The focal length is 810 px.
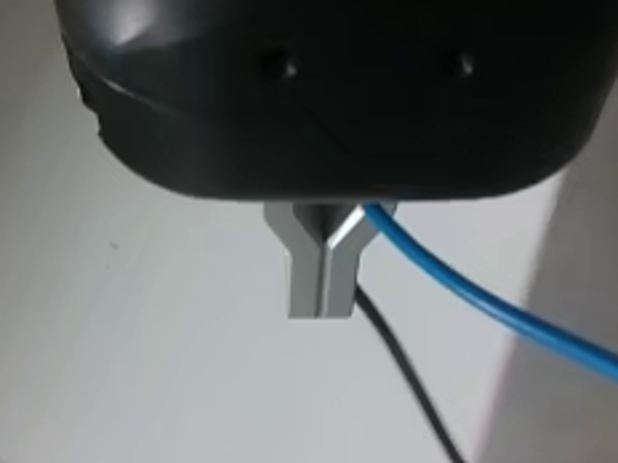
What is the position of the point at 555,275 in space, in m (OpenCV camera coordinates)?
(0.067, 0.012, 0.227)

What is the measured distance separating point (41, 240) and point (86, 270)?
0.508ft

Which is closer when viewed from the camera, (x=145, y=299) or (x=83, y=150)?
(x=145, y=299)

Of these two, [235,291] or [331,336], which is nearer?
[331,336]

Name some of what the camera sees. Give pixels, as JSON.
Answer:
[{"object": "thin black wire", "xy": [414, 389]}, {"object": "blue cable", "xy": [592, 357]}]

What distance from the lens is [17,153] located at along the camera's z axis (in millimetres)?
1640

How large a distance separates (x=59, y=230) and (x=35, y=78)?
51.4 centimetres

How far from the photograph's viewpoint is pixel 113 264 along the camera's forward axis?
4.306 ft

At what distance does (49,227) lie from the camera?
144.7 centimetres

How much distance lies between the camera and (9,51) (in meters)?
1.910

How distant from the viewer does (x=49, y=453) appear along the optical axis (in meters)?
1.124

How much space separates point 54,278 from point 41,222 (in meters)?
0.156

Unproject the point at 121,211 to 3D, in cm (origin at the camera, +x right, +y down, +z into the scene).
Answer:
(-32.5, -3.5, 138.6)

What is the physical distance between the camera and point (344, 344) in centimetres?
102.1

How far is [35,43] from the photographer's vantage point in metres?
1.877

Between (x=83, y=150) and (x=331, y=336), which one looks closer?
(x=331, y=336)

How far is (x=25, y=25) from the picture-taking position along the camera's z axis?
1.961m

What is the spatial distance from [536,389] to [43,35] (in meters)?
1.874
